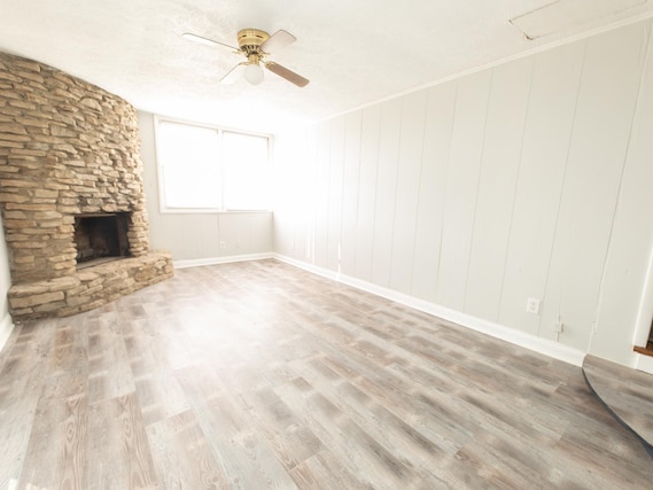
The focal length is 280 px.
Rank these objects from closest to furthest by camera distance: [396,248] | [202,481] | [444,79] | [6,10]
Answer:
[202,481] < [6,10] < [444,79] < [396,248]

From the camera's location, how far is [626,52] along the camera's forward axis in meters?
1.91

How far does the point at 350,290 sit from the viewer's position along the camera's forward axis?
152 inches

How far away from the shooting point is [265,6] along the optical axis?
177 cm

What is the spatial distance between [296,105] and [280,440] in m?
3.65

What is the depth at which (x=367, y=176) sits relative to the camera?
12.2 ft

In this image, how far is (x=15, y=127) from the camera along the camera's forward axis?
2.52 m

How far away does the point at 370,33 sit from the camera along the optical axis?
6.81 ft

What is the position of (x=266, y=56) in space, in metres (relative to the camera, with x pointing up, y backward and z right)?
(1.54, -2.26, -0.49)

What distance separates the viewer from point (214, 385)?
6.02 feet

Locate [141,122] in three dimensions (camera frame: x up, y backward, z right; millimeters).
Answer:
(1890, -4207, -2844)

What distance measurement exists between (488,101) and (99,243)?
16.8ft

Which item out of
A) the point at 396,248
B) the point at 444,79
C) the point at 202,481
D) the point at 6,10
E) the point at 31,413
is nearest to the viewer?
the point at 202,481

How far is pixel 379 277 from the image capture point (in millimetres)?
3691

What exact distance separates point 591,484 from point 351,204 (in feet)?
10.8

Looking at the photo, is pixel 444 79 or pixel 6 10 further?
pixel 444 79

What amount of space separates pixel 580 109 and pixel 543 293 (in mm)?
1437

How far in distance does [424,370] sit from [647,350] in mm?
1493

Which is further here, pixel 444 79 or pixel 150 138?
pixel 150 138

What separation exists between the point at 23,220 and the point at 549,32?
4.77 m

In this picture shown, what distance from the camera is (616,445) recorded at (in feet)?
4.81

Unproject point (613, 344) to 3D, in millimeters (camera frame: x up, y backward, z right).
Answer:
(-726, -2069, 2089)

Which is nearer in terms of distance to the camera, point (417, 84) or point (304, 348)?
point (304, 348)
